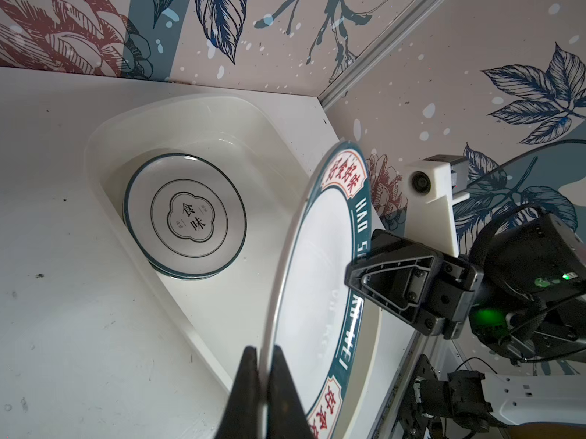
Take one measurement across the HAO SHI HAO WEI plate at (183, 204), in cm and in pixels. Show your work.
Real size ≈ 17.9 cm
Opposite edges: (150, 159), (221, 270)
Size in the image = √((221 - 150)² + (270 - 159)²) = 132 px
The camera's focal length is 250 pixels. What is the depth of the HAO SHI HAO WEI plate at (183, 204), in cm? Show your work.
Distance from the camera = focal length · real size / size in the image = 250 · 17.9 / 132 = 33.9 cm
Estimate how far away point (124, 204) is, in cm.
31.1
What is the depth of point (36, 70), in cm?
34.9
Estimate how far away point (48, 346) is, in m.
0.249
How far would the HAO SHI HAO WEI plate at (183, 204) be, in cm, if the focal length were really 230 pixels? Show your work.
Distance from the camera = focal length · real size / size in the image = 230 · 17.9 / 132 = 31.2 cm
